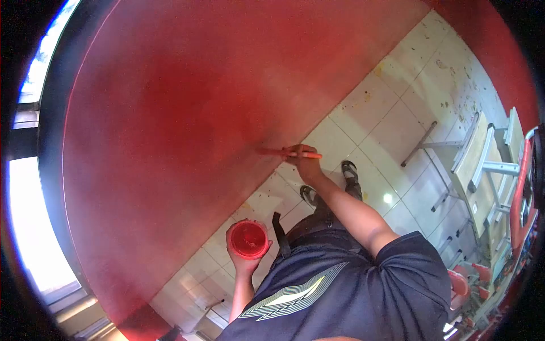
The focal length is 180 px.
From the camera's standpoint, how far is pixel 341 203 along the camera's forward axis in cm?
42.3

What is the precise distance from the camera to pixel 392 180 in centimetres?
118.0

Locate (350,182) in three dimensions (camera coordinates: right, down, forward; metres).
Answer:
(0.546, 0.099, 1.253)

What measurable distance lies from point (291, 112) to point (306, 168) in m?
0.744

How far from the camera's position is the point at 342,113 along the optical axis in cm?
124.5

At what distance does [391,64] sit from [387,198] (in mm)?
1173

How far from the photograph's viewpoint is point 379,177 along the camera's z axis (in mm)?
1207

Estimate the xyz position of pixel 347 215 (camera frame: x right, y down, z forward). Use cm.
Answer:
(17.2, 11.6, 40.7)

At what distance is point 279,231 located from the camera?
1.710 ft

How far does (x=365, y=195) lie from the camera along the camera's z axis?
4.071 ft

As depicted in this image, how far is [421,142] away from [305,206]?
1.147 meters

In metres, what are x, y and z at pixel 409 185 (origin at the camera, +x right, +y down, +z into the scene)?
(1.084, 0.133, 1.145)

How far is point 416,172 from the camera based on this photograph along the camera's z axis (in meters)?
1.124

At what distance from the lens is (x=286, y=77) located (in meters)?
0.966

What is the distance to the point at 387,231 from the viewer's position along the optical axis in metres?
0.334
